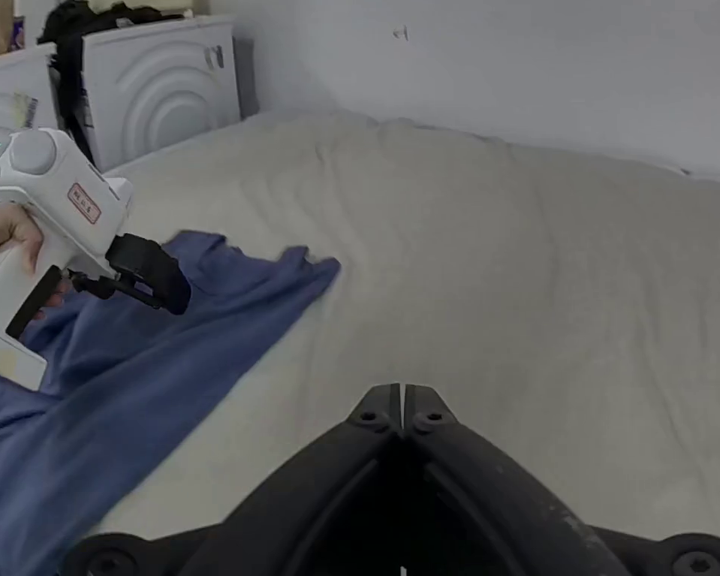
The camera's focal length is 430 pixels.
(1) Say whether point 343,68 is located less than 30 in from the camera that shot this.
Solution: no
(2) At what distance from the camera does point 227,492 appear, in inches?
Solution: Point 227,492 sits about 11.6 in away.
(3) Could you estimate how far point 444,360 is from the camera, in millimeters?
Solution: I'd estimate 390 mm.
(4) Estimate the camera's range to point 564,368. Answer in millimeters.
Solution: Looks like 364 mm.
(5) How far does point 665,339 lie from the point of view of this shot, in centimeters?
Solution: Estimated at 36.8 cm.
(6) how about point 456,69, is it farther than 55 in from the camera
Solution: no
